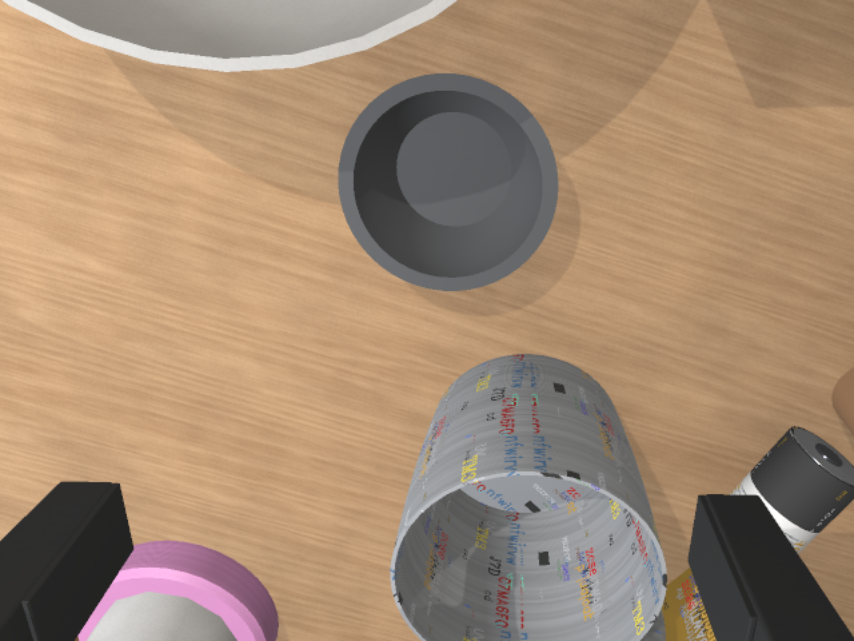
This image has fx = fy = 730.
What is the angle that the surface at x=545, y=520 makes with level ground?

About 84°.

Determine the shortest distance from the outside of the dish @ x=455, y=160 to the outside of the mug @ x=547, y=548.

About 3.8 centimeters.

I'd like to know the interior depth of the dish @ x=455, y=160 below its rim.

About 2.4 centimeters.

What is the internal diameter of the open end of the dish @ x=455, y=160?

About 6.0 centimeters.

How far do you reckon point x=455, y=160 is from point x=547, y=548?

About 15.8 centimeters.

